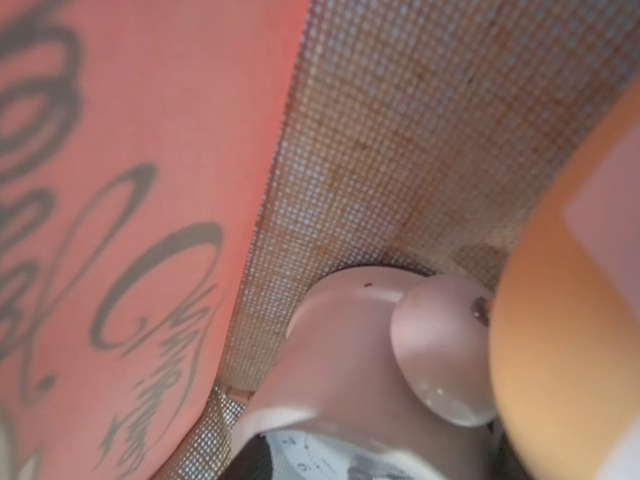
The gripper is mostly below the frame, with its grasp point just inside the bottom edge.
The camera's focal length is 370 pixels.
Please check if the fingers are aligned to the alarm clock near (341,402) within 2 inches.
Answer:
yes
